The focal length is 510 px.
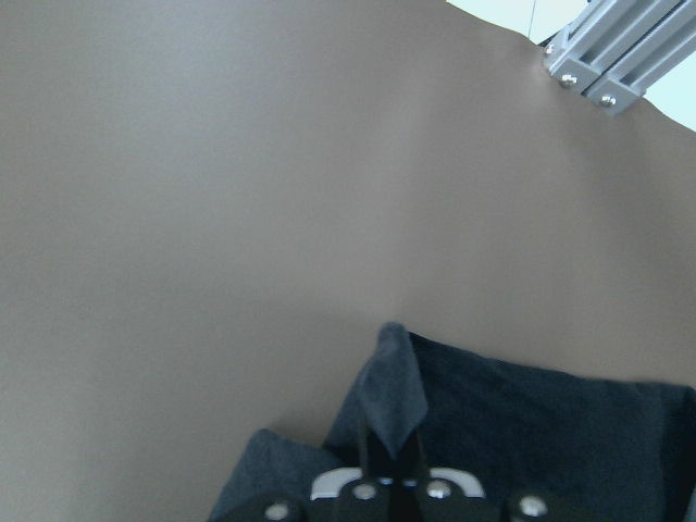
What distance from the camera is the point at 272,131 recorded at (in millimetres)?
268

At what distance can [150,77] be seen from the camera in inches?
10.25

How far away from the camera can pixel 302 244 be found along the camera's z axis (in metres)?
0.245

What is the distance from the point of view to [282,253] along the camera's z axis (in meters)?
0.239

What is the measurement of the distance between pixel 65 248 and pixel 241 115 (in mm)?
110

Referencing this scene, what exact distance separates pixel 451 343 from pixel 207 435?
117mm

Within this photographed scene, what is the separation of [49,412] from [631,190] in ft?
1.121

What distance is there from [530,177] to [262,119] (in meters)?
0.162

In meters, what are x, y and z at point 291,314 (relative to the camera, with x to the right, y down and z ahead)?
(-0.025, 0.023, 0.225)

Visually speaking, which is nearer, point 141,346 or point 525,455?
point 141,346

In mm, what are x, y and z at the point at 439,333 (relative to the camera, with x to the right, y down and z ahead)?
(44, 33, 242)

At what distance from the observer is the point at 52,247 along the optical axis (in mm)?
210

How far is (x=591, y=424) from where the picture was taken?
0.787ft

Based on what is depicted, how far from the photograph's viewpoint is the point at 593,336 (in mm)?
268

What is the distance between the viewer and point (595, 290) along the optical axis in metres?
0.283

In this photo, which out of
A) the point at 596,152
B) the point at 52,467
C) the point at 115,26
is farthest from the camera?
the point at 596,152

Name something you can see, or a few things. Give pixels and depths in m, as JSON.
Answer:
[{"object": "cloth", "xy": [390, 390], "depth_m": 0.167}]

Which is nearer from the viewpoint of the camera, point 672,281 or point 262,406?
point 262,406
